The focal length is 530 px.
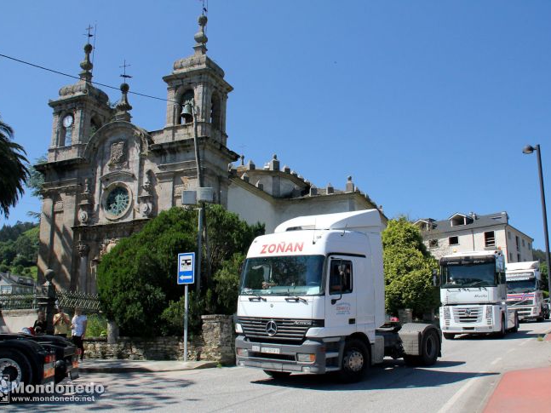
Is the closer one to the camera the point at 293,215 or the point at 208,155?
the point at 208,155

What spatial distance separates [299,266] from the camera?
10.5 m

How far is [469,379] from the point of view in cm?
1062

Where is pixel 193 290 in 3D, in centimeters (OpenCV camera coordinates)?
(-259, 267, 1674)

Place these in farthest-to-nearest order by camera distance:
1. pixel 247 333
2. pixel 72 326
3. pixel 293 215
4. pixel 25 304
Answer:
pixel 293 215 > pixel 25 304 > pixel 72 326 > pixel 247 333

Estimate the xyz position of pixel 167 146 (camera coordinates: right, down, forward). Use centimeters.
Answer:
(-617, -340, 3018)

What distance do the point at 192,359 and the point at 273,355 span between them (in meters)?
5.58

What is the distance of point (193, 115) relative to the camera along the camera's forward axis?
17563 millimetres

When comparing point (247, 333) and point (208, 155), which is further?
point (208, 155)

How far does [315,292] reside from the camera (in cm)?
1000

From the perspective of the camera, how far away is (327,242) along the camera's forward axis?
1048 cm

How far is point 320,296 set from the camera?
993 cm

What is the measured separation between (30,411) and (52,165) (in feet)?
94.2

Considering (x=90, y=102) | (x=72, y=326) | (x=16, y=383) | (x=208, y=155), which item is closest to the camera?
(x=16, y=383)

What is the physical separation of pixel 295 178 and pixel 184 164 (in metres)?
17.0

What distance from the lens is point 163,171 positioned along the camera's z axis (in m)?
30.3

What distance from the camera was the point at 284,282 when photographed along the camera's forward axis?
10.5m

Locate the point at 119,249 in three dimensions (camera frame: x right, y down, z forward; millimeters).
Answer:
(-5333, 1486, 18095)

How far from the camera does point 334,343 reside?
10030mm

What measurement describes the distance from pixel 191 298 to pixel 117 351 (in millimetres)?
2729

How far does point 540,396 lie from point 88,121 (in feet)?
106

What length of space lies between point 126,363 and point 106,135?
829 inches

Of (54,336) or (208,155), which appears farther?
(208,155)
